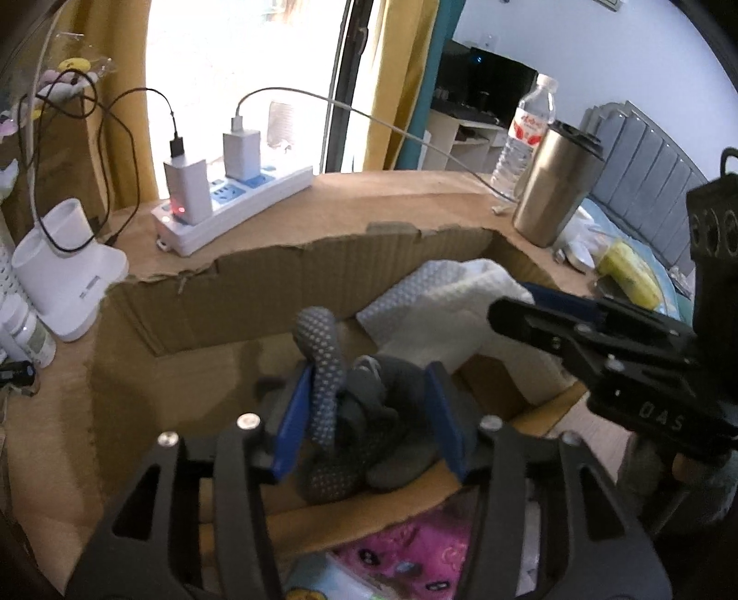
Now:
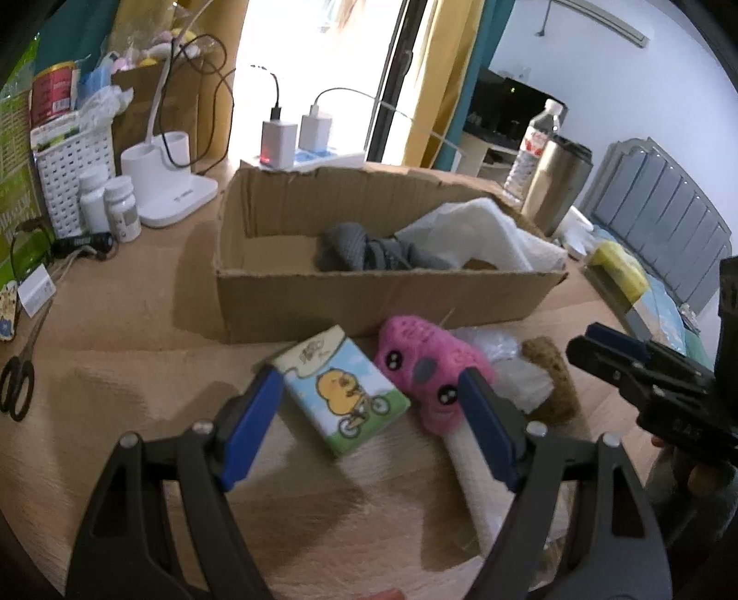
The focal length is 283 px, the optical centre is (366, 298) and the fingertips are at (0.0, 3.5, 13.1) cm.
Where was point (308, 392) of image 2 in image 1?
out of view
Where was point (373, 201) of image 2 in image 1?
[318, 284]
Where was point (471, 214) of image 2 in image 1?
[472, 298]
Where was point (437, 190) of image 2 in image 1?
[415, 244]
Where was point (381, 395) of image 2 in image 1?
out of view
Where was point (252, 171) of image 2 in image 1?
[126, 286]
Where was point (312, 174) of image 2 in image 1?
[211, 270]
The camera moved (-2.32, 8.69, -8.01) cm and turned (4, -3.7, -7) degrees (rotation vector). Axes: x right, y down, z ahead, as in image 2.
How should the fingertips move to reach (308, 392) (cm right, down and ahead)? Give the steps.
Same point in image 1: out of view, so can't triangulate
Depth by eye ≈ 13.2 cm
Right of the camera ≈ -2.9 cm
Down from the camera ≈ 4.6 cm
Offset = (right, down, depth) − fingertips = (-2.9, 4.6, 13.2) − (0.0, 3.5, 13.1) = (-2.9, 1.1, 0.1) cm
If I closed now, would that point be between the fingertips? maybe
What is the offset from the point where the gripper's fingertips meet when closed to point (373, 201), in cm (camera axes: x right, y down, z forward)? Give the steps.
Same point in image 1: (318, 284)
Lens distortion: small
With the camera's turn undone = (318, 284) rotated by (-4, 3.7, 7) degrees = (337, 299)
Disparity in y = 299 − 201 = 98 px
Pixels from centre = 299 − 298 = 1 px
Depth = (focal length × move down − pixels from centre × move ahead) / disparity = (283 × 8.69 − 1 × (-8.01)) / 98 = (2459.27 − (-8.01)) / 98 = 2467.28 / 98 = 25.2 cm
Right of the camera ≈ 0.6 cm
Down from the camera ≈ -8.9 cm
Offset = (right, down, depth) − fingertips = (0.6, -8.9, 25.2) − (0.0, 3.5, 13.1) = (0.6, -12.4, 12.1) cm
If I closed now, would that point be between the fingertips? no
